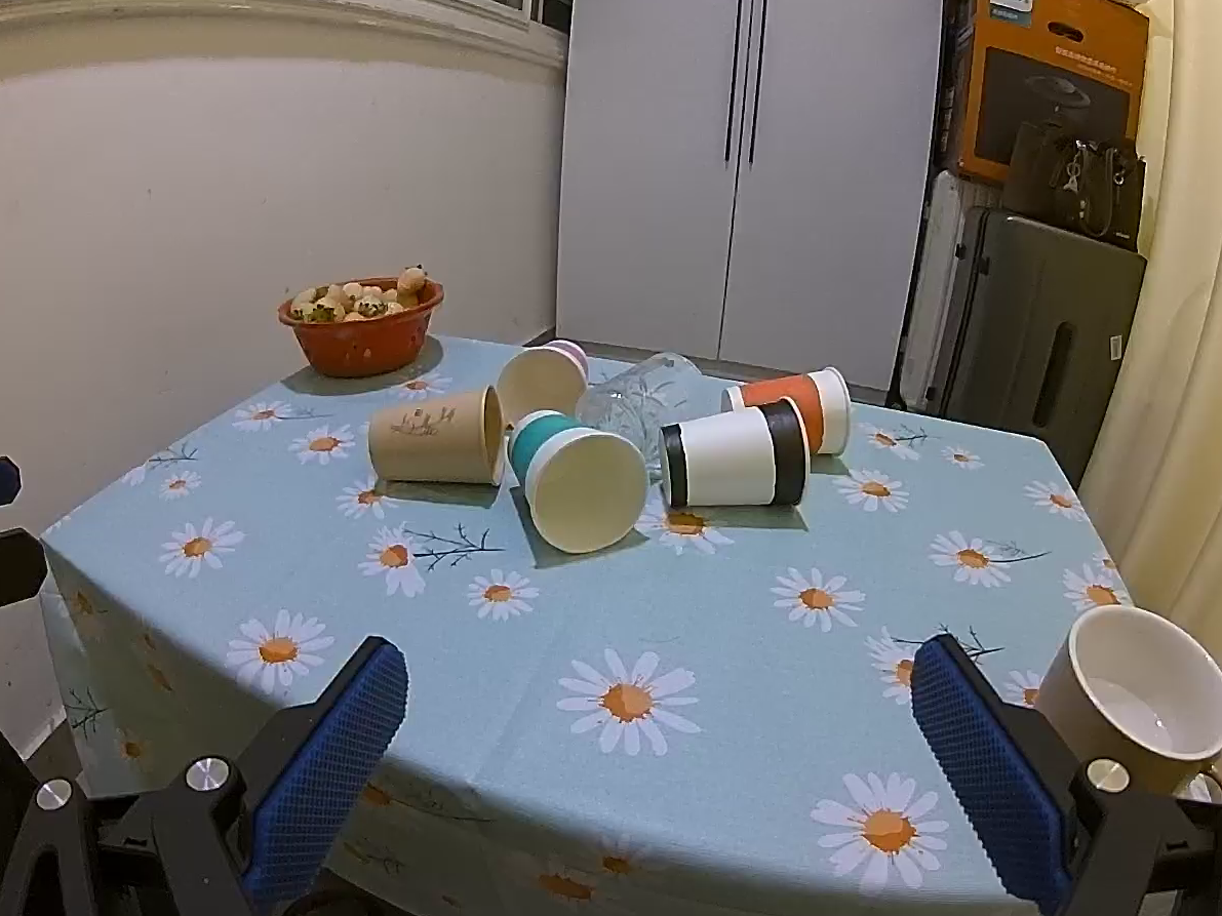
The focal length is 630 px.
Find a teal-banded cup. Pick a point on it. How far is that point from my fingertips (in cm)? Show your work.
Where the fingertips would meet: pixel (659, 645), depth ≈ 12.9 cm
Teal-banded cup: pixel (585, 481), depth ≈ 36.4 cm
Forward = object depth - fingertip depth = 36.4 - 12.9 = 23.5 cm
Right of the fingertips ≈ -4.1 cm
Down from the fingertips ≈ -3.1 cm
Total distance = sqrt(forward^2 + right^2 + down^2) = sqrt(23.5^2 + (-4.1)^2 + (-3.1)^2) = 24.1 cm
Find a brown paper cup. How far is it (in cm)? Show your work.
Pixel: (447, 440)
Edge pixels: (435, 397), (435, 481)
Size in the image = 481 - 397 = 84 px
Actual size ≈ 5.8 cm
Distance from the camera = focal length * actual size / size in the image = 630 * 5.8 / 84 = 43.5 cm
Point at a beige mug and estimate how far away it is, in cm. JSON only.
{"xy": [1132, 689], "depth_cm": 23.2}
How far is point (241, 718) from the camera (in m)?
0.28
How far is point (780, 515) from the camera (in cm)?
43.3
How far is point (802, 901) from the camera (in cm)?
20.4
